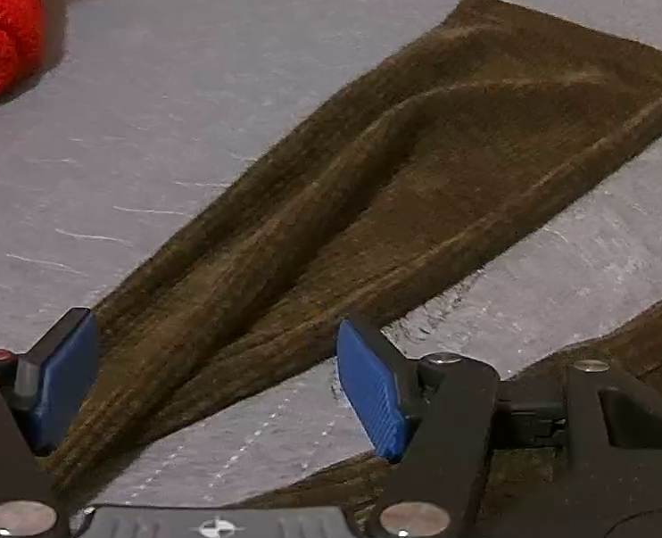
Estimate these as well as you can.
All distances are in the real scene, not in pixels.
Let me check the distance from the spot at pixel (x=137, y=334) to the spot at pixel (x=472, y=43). 34.6 centimeters
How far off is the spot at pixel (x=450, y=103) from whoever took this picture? 46.7 centimeters
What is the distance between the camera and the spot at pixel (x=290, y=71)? 59.8 centimeters
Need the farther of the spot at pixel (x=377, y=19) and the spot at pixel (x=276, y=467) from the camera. the spot at pixel (x=377, y=19)
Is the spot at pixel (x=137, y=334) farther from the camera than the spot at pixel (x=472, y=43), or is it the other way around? the spot at pixel (x=472, y=43)
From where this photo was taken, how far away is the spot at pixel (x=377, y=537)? 6.1 centimeters
